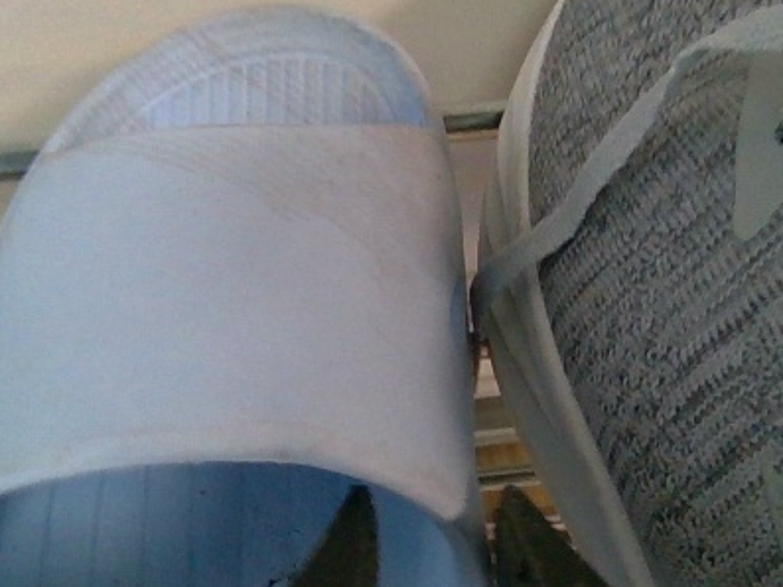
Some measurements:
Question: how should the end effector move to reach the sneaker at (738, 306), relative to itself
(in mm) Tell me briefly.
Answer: 42 mm right, 19 mm up and 20 mm forward, relative to the hand.

